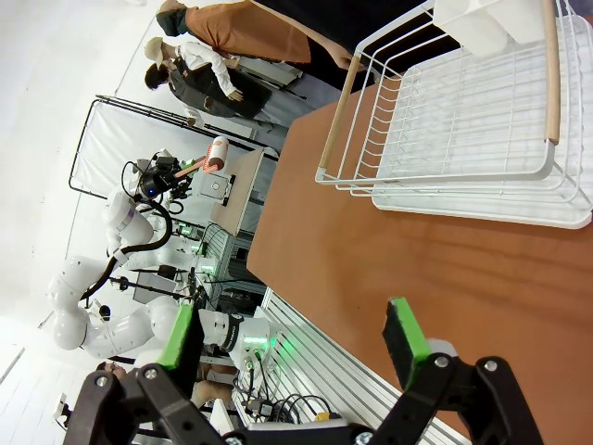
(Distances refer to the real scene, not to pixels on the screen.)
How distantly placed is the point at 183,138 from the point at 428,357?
11.906ft

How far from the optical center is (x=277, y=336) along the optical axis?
1025mm

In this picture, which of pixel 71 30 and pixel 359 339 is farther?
pixel 71 30

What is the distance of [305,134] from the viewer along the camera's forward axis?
1.11 metres

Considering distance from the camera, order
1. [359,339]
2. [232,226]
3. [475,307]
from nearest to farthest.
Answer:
[475,307] < [359,339] < [232,226]

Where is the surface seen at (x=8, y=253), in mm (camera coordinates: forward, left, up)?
(2745, 3225, -274)

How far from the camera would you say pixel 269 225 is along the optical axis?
45.14 inches

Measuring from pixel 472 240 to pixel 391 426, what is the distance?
40.7 cm

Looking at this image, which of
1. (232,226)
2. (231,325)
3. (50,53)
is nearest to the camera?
(231,325)

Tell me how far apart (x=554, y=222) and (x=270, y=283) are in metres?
0.81

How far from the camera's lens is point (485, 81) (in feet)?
1.48

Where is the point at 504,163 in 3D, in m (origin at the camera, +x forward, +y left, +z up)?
(0.394, -0.284, 0.090)

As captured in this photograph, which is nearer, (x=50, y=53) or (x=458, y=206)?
(x=458, y=206)

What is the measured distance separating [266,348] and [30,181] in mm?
3396

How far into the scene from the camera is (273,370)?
978mm

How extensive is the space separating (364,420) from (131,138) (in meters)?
3.44

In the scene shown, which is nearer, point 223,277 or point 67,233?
point 223,277

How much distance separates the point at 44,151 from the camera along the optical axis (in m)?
2.79

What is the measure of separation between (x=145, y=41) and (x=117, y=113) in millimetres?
866

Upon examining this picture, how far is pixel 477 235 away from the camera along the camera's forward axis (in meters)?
0.41

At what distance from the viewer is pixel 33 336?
2.84 metres

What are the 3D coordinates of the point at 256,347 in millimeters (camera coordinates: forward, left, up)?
(1020, 130, -376)

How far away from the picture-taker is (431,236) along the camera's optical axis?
49.1 centimetres
